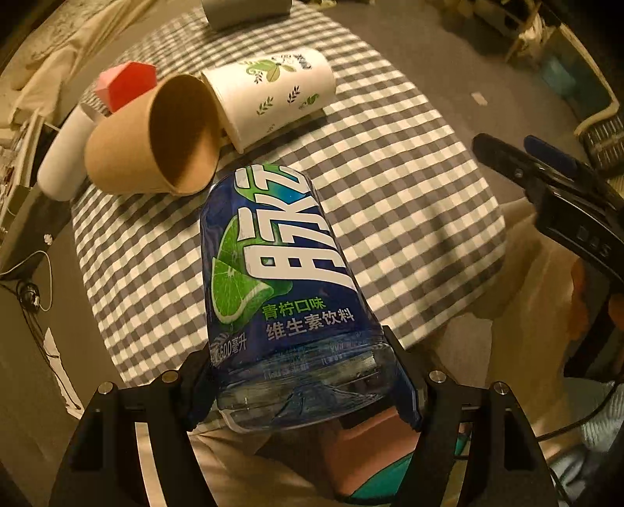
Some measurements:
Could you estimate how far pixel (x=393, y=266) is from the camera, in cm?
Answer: 15.9 cm.
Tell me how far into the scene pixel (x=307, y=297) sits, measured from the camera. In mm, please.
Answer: 78 mm.
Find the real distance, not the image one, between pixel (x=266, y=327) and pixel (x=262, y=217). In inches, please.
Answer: 1.7 in.
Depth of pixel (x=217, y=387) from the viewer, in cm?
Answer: 7.6 cm.
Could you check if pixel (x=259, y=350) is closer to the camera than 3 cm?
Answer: No.
